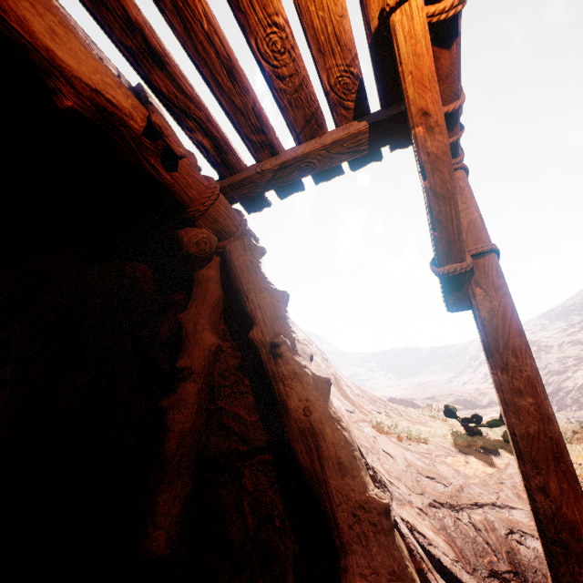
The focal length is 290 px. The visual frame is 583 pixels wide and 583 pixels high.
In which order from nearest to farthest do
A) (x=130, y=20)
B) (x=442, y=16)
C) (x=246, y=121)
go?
(x=442, y=16), (x=130, y=20), (x=246, y=121)

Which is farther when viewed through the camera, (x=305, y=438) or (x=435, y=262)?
(x=435, y=262)

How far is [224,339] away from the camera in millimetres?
3051

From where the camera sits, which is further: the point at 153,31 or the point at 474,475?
the point at 474,475

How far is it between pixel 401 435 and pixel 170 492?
290 centimetres

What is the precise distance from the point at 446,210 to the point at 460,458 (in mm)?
3224

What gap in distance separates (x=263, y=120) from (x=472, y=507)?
412cm

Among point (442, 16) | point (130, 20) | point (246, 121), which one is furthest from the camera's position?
point (246, 121)

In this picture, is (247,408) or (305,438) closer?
(305,438)

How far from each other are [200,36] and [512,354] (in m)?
3.12

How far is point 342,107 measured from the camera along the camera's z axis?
101 inches

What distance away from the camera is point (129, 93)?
7.25ft

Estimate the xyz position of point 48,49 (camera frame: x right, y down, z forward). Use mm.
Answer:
(-1496, -1491, 1797)

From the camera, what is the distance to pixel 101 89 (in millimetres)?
2016

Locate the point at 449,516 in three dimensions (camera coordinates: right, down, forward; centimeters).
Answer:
(145, 205, 267)

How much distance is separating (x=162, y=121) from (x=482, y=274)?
2.69 m

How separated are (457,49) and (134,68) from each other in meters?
2.38

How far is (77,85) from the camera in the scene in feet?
6.43

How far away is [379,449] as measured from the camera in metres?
3.34

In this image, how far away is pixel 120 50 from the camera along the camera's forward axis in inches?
86.8

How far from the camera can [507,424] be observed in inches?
71.2

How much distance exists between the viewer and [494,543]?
246 centimetres

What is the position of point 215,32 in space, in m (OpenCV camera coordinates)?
(-0.55, -1.88, 2.12)
